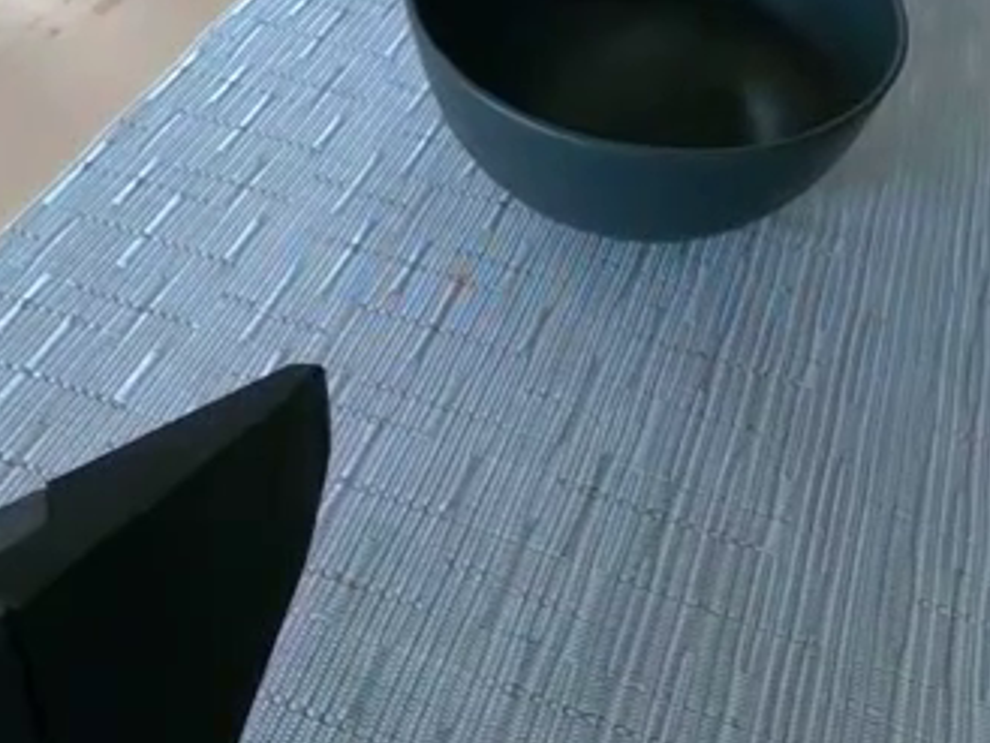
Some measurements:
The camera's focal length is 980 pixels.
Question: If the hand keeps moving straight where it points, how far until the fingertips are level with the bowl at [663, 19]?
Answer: Still 27.6 centimeters.

